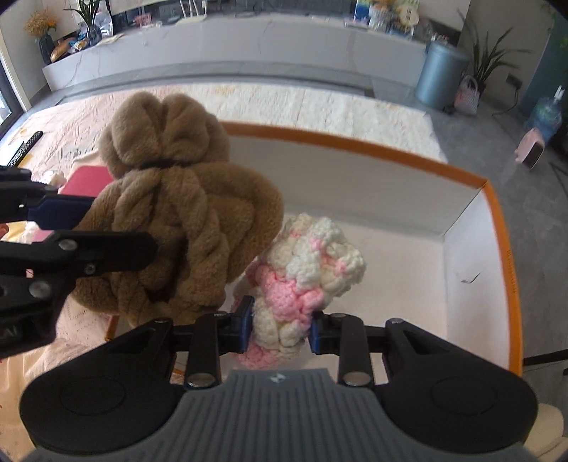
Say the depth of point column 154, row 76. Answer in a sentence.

From where the picture was taken, point column 154, row 76 is about 136.7 cm away.

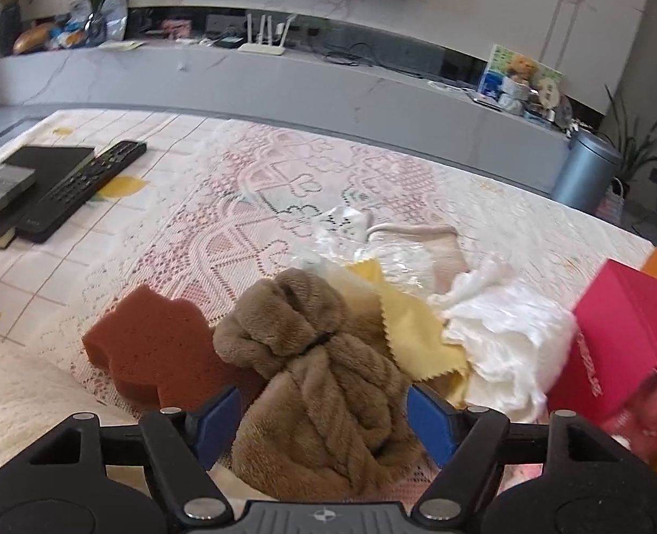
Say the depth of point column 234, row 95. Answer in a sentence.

From where the picture was taken, point column 234, row 95 is about 166.1 cm away.

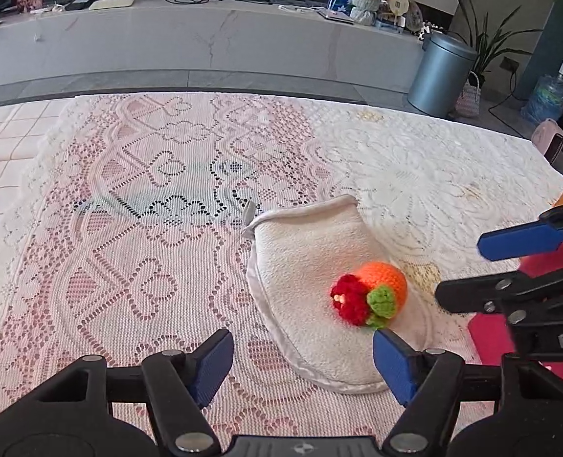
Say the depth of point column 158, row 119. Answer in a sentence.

From where the picture was taken, point column 158, row 119 is about 42.8 cm away.

